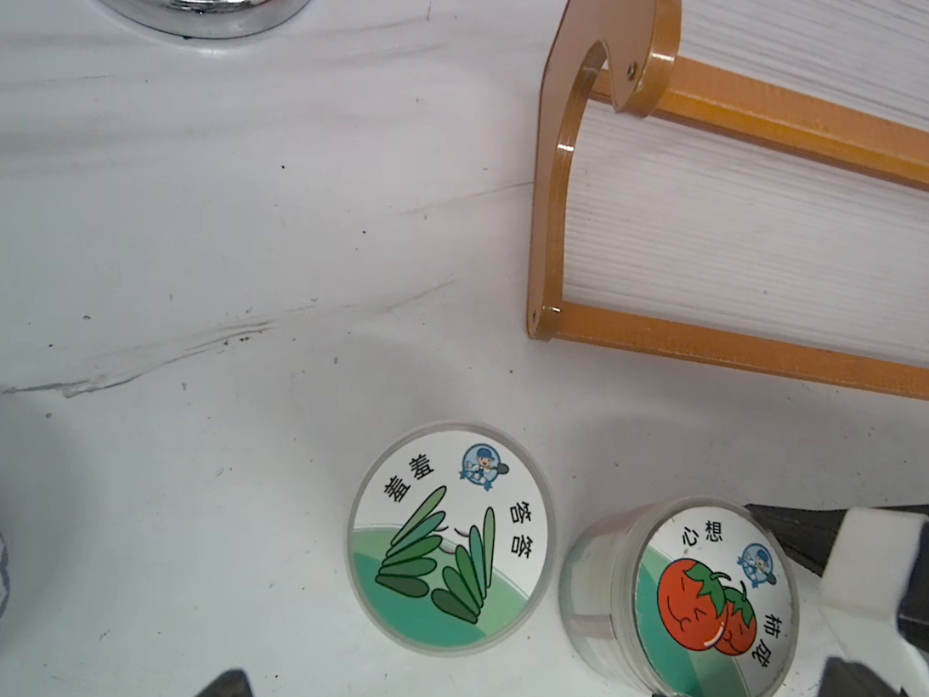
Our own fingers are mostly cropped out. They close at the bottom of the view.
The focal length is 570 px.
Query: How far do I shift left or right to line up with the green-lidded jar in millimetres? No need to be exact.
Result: Left 29mm.
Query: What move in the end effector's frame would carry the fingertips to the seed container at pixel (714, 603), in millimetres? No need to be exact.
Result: Right 76mm, down 100mm, forward 107mm.
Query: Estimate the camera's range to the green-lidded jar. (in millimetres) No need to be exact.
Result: 215mm.
